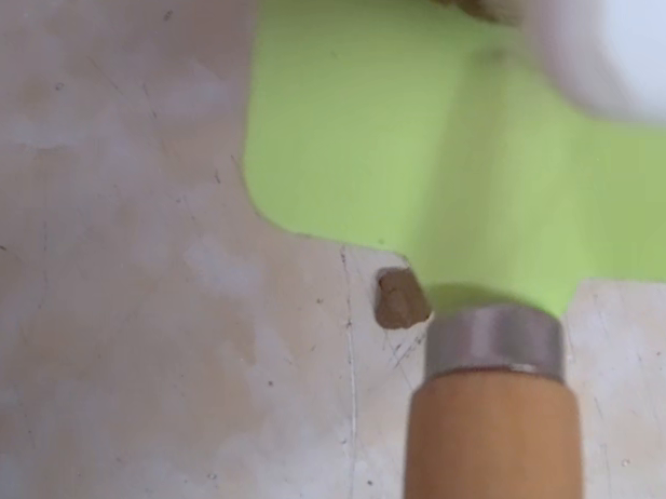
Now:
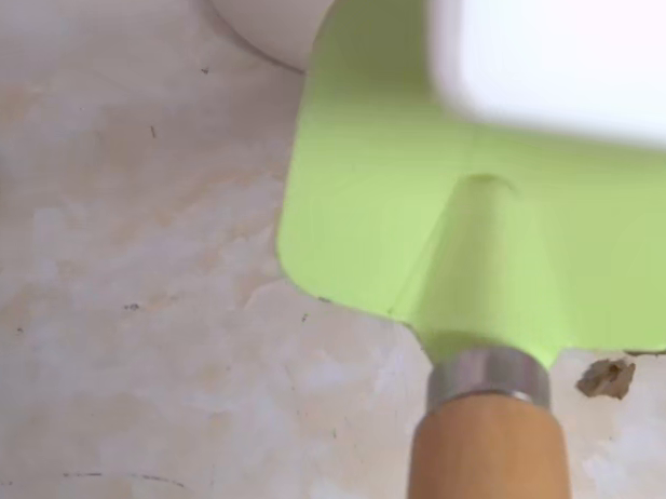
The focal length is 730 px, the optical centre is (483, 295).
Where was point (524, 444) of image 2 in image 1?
moved
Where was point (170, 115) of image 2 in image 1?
out of view
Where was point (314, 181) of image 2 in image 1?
moved
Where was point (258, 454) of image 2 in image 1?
[110, 205]
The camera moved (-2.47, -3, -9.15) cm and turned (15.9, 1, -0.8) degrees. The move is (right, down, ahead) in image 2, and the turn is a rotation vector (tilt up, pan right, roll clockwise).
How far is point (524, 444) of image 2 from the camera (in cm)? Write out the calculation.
Same point in image 1: it moved, so can't triangulate
Estimated depth ≈ 9.7 cm
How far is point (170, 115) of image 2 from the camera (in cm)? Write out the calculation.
Same point in image 1: out of view, so can't triangulate
Estimated depth ≈ 38.8 cm
